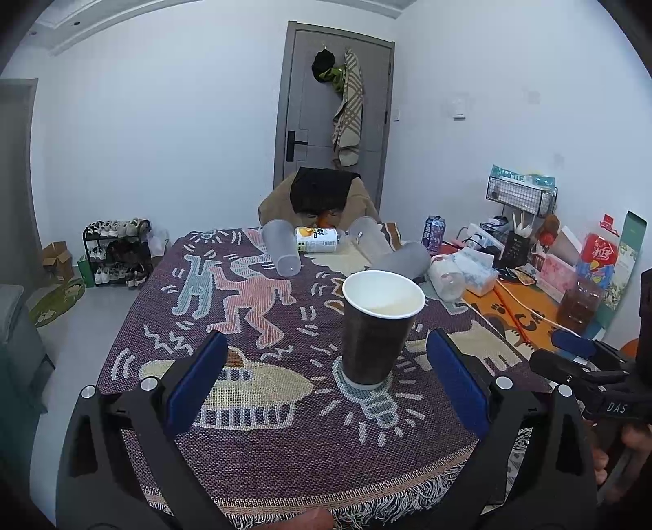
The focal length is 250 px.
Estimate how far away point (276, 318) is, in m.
0.41
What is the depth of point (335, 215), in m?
1.16
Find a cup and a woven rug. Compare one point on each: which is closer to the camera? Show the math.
Cup: pixel (383, 302), depth ≈ 28.2 cm
Woven rug: pixel (281, 440), depth ≈ 21.4 cm
Comparison: 21.4 < 28.2
Closer to the camera: woven rug
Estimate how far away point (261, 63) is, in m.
1.35
